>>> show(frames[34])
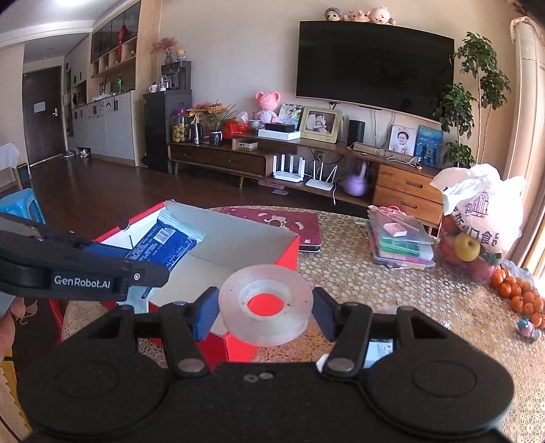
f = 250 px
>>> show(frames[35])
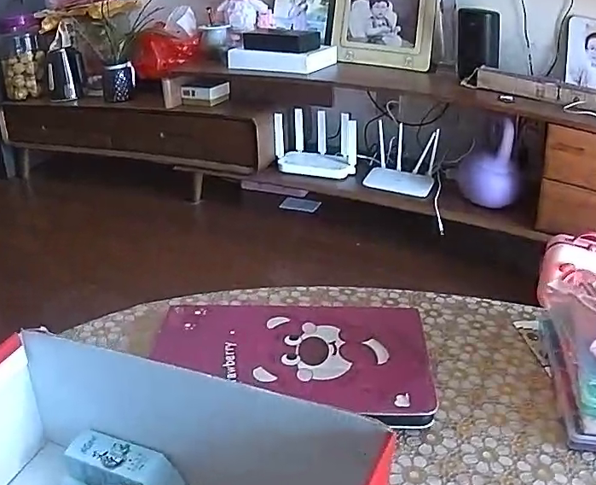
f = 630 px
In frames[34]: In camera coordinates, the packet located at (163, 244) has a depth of 0.7 ft.
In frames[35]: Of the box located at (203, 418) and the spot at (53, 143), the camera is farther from the spot at (53, 143).
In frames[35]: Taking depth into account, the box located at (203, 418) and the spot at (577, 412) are 1.1 ft apart.
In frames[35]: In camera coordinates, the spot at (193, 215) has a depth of 6.9 ft.
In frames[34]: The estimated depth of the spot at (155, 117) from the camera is 7.6 ft.
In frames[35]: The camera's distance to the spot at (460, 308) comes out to 2.2 ft.
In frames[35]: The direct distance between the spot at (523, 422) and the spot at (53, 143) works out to 7.1 ft.
